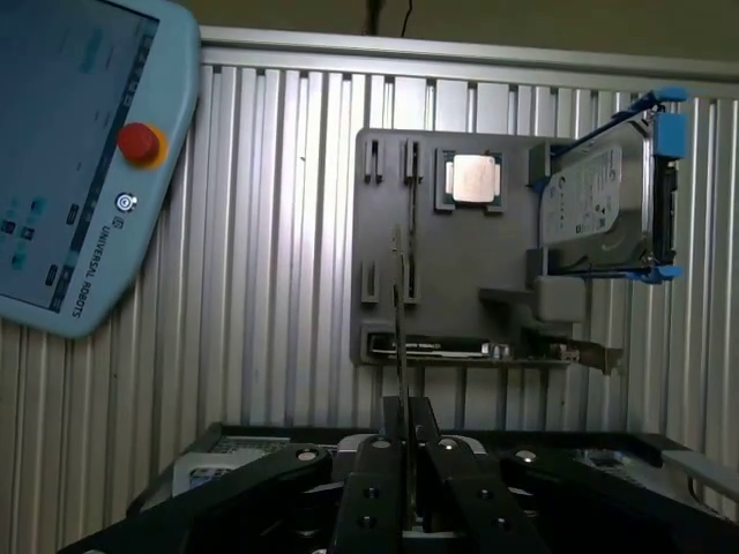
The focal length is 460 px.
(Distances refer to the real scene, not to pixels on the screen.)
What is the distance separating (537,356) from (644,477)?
0.13 m

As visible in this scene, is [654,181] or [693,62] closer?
[654,181]

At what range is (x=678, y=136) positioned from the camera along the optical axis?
0.893 feet

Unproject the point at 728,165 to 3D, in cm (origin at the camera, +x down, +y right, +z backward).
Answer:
(-11.6, 35.6, -44.5)

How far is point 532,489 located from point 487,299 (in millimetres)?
304

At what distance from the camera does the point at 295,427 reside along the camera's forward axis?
0.41 meters

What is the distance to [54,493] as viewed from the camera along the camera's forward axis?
1.320 feet

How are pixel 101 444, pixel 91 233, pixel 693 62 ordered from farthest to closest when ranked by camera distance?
1. pixel 693 62
2. pixel 101 444
3. pixel 91 233

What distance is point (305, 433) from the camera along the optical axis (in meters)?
0.41

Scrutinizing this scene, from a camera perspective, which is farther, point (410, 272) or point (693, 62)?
point (693, 62)

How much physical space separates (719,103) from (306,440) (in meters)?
0.52

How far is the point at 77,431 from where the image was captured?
0.41 metres

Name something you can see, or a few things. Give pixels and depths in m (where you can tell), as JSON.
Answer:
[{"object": "ram", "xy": [400, 334]}, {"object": "holder", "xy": [463, 278], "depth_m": 0.419}, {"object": "teach pendant", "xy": [80, 163], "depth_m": 0.379}]

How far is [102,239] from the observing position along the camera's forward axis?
14.84 inches

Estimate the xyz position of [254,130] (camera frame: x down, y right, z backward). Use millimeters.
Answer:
(-141, -106, -422)

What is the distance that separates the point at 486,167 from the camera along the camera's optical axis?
40.8 centimetres

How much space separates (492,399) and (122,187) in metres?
0.38

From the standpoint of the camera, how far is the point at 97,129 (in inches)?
14.92
